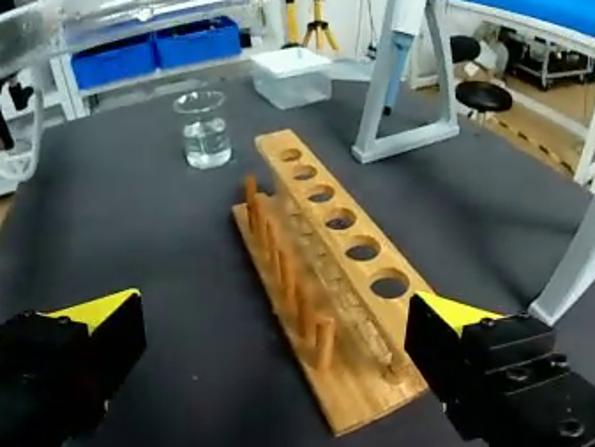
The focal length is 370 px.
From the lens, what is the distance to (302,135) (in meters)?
0.511

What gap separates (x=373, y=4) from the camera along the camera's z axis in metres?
2.356

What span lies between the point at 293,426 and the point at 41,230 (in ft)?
1.179

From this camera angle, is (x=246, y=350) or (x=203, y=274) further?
(x=203, y=274)

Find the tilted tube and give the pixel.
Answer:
[120,11]

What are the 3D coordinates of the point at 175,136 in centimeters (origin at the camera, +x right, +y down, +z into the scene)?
(-18.5, -12.8, 53.3)

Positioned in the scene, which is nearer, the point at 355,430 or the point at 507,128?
the point at 355,430

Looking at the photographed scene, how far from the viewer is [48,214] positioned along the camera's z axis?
397 millimetres

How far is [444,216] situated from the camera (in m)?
0.359

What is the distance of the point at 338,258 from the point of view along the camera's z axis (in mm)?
212

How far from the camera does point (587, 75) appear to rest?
268.9cm

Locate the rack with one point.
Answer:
(334,267)

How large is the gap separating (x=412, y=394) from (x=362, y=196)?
230 mm

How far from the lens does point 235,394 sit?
0.235m

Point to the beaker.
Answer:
[205, 128]

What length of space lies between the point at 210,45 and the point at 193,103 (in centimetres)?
138.7

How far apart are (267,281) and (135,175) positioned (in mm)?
268

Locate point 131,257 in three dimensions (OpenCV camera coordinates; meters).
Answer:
(-0.162, 0.037, 0.341)

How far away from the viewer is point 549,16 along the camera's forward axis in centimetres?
19.8

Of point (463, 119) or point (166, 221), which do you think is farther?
point (463, 119)
